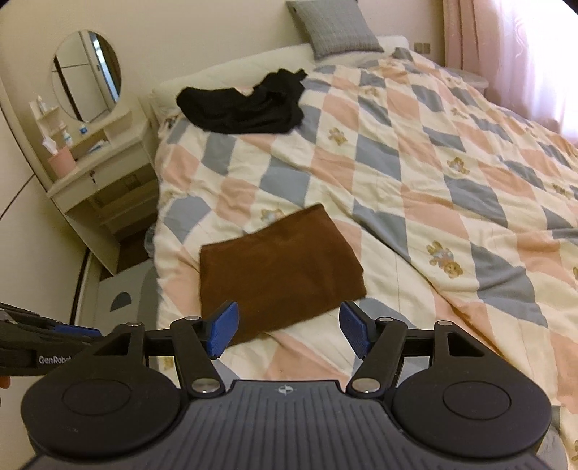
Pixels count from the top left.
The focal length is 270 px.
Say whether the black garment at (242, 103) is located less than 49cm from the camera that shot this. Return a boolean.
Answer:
false
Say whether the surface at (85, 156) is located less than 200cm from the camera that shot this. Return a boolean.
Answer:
true
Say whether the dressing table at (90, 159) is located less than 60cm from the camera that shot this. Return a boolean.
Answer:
false
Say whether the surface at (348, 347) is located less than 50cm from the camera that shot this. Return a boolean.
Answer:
true
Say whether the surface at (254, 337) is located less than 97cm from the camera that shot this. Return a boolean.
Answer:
true
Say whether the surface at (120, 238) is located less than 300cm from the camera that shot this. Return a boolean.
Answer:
true
